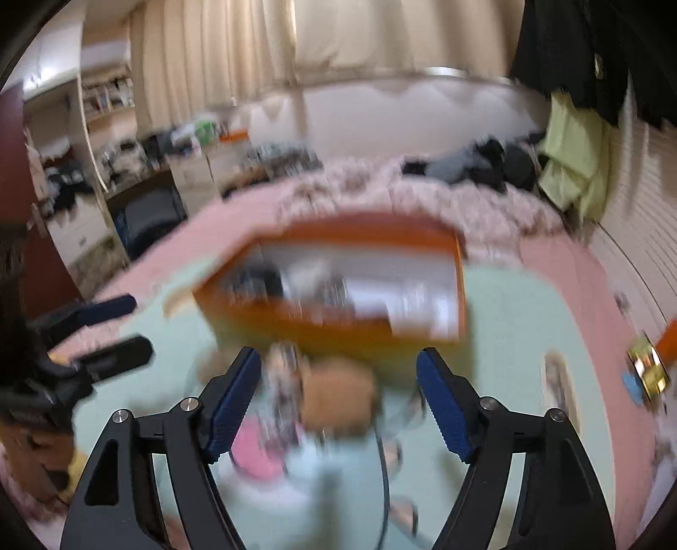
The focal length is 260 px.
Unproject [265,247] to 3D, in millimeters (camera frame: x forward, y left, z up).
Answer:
(315, 88, 46)

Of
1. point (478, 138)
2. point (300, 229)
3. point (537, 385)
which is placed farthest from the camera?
point (478, 138)

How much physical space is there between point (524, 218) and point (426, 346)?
0.82 m

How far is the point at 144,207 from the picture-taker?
56.17 inches

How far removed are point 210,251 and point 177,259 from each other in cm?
14.3

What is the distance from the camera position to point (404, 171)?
0.97 meters

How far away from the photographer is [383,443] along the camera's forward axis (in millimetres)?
154

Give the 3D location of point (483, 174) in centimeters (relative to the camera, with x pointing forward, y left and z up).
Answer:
(80.8, -55.7, 41.6)

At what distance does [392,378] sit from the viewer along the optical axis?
0.19 meters

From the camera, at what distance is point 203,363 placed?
197mm

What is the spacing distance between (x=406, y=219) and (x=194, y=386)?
1.215 ft

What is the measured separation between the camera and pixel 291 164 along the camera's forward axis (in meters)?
1.36

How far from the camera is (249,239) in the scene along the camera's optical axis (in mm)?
297

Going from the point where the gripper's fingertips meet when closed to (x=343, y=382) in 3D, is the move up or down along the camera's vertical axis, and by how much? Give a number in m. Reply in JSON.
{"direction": "down", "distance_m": 0.029}

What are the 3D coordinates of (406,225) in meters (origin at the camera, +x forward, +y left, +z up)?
(0.386, -0.109, 0.090)

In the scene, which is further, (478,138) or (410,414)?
(478,138)

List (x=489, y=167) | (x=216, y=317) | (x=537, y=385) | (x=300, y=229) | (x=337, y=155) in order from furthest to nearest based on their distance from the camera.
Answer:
(x=337, y=155)
(x=489, y=167)
(x=300, y=229)
(x=216, y=317)
(x=537, y=385)

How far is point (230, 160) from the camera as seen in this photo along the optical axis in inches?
52.91

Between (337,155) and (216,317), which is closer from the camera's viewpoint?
(216,317)

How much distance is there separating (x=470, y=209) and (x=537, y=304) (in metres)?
0.46

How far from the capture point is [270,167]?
1.34 m

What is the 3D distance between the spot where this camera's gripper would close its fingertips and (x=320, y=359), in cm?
8.1

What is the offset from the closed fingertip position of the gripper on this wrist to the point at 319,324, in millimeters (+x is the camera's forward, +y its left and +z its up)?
(47, 13, 9)

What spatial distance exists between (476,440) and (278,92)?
5.551 feet

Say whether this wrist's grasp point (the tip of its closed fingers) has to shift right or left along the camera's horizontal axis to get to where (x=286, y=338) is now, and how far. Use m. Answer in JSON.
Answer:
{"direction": "left", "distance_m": 0.041}

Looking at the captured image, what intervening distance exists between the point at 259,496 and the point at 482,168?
1.09m

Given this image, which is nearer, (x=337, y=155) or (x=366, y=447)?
(x=366, y=447)
